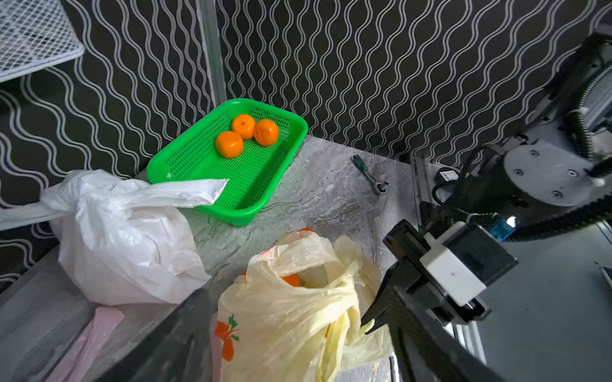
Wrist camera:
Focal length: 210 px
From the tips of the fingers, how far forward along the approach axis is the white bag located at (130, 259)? 14.3 centimeters
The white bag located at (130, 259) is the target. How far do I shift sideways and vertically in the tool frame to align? 22.2 centimeters to the left, then 12.3 centimeters down
